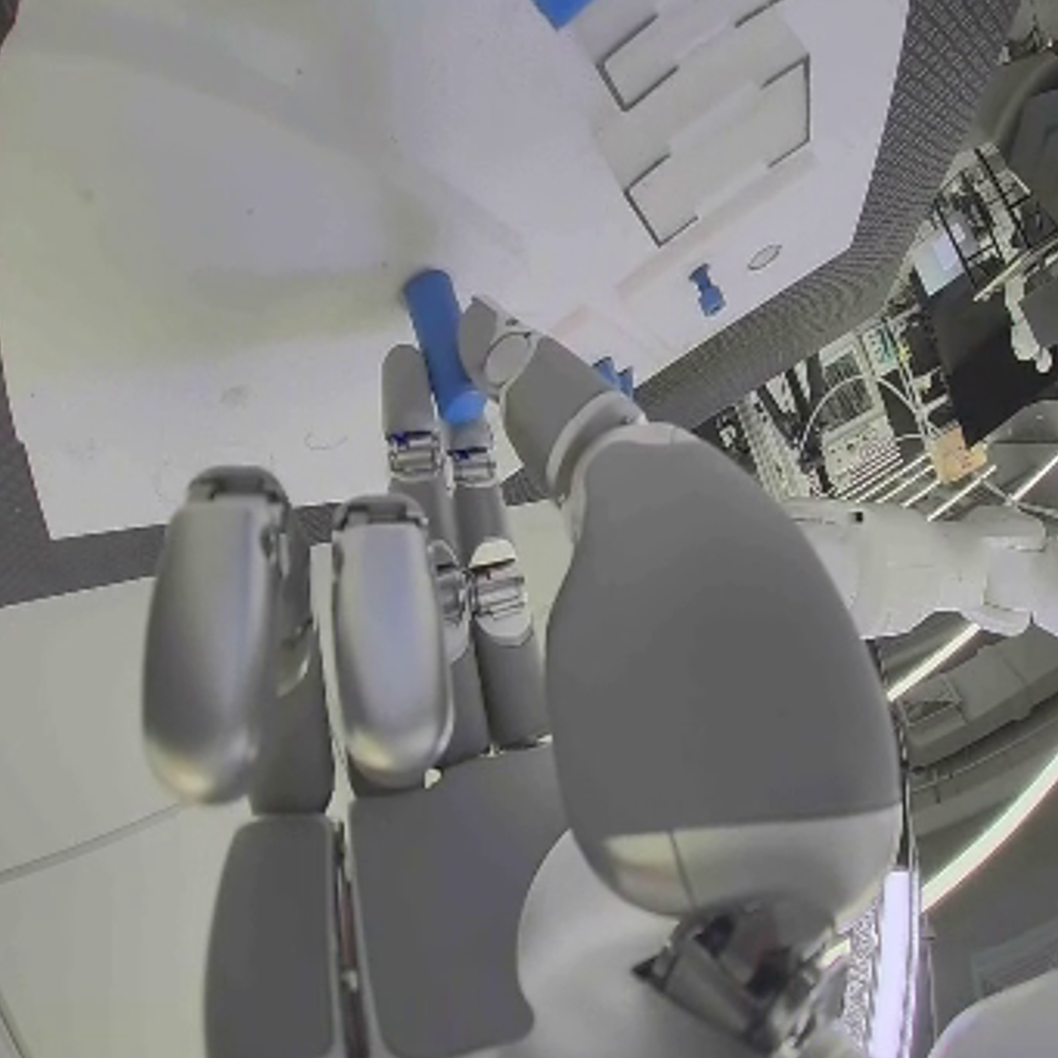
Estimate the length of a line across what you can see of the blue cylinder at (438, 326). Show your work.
Physical size ≈ 4.3 cm
Edge pixels: (423, 275), (468, 421)
Size in pixels = √((468 − 423)² + (421 − 275)²) = 153 px
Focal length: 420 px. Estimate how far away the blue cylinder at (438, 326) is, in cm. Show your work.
Distance = focal length × physical size / size in pixels = 420 × 4.3 / 153 = 11.8 cm
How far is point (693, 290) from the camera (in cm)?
23.1
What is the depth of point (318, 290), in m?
0.111
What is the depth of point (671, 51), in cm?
8.4
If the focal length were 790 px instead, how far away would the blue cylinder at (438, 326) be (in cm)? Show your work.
Distance = focal length × physical size / size in pixels = 790 × 4.3 / 153 = 22.2 cm
